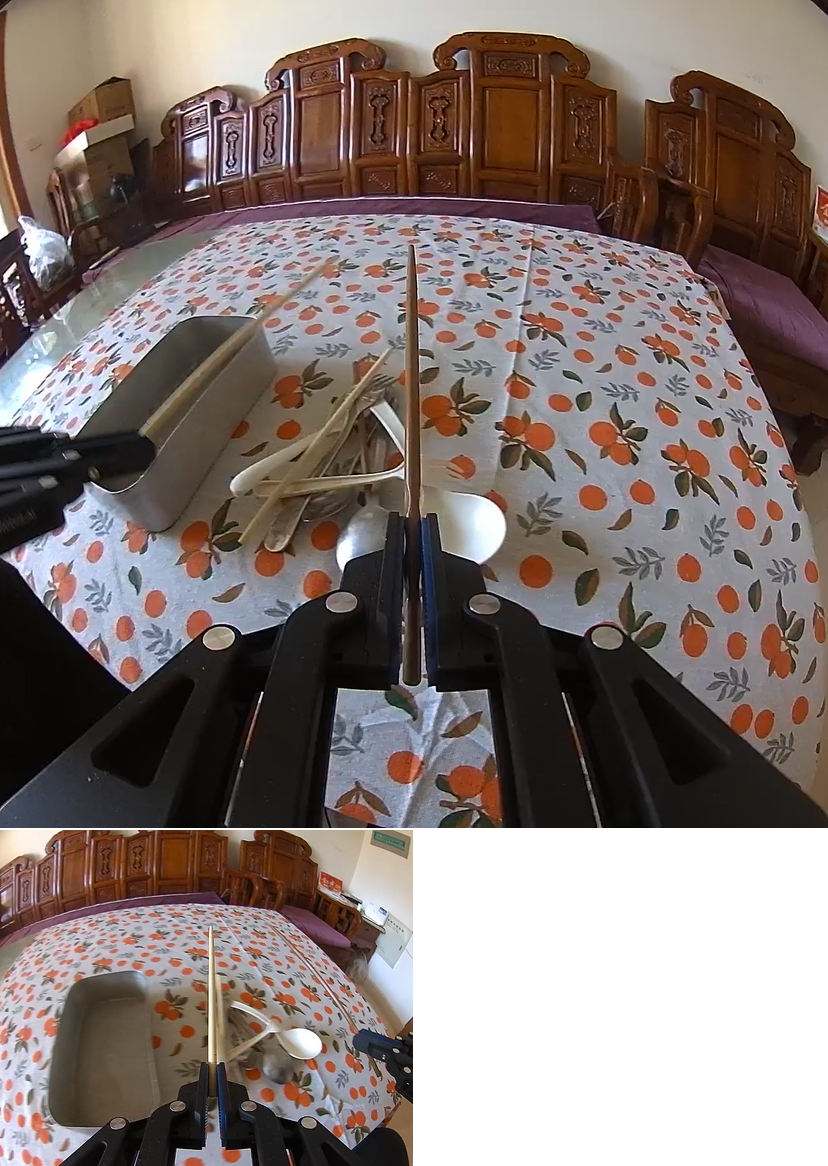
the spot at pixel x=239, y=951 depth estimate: 0.438 metres
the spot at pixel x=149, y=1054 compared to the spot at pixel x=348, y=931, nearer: the spot at pixel x=149, y=1054
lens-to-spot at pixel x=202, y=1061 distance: 0.234 metres
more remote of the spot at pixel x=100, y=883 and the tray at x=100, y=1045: the spot at pixel x=100, y=883
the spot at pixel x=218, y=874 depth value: 1.145 metres
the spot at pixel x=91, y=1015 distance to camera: 0.266 metres
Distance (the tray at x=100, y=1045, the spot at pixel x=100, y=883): 1.268 metres
